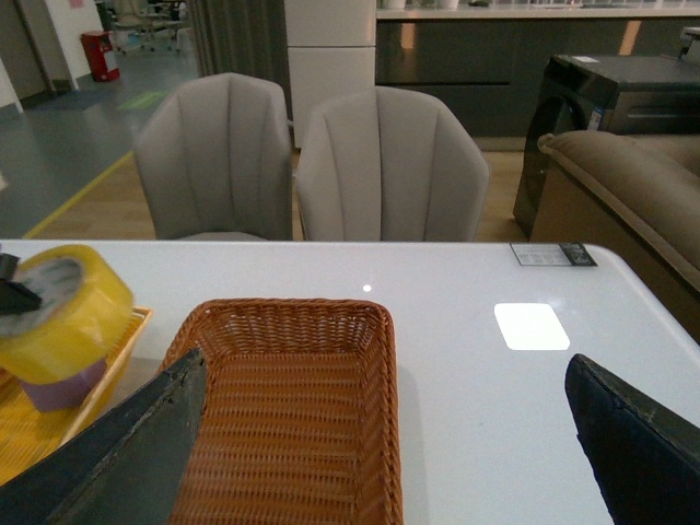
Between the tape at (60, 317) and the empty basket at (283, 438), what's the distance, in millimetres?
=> 240 mm.
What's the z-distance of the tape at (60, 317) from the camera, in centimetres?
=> 33.5 cm.
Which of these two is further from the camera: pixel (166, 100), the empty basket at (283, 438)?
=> Pixel (166, 100).
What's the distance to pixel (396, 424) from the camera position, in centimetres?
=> 40.1 cm.
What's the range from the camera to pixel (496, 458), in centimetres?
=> 44.7 cm.
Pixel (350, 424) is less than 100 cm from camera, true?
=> Yes.
